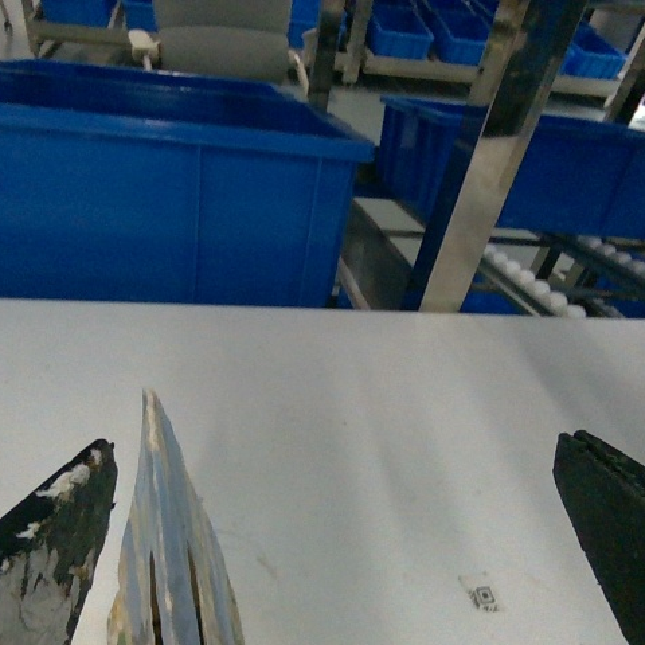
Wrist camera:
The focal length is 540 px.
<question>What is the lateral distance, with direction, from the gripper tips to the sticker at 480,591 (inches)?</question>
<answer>3 in right</answer>
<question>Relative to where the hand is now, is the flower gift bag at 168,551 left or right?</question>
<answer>Left</answer>
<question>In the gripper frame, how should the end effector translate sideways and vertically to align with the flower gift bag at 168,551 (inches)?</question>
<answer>2 in left / 2 in down</answer>
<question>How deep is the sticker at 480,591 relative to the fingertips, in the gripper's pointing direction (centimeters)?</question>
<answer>Roughly 10 cm</answer>
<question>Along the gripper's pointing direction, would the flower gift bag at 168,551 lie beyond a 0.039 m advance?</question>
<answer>No</answer>
